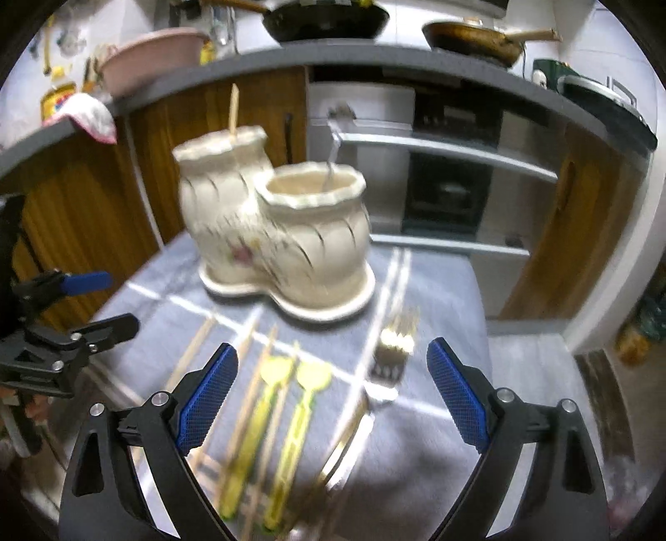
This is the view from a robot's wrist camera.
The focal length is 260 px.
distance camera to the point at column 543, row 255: 53.4 cm
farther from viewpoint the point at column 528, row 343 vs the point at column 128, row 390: the point at column 528, row 343
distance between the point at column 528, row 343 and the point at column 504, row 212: 58.7 cm
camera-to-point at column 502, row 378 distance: 65.1 cm
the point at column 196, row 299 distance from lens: 25.0 cm
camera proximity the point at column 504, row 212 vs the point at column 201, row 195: the point at column 201, row 195
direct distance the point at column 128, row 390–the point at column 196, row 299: 12.6 cm
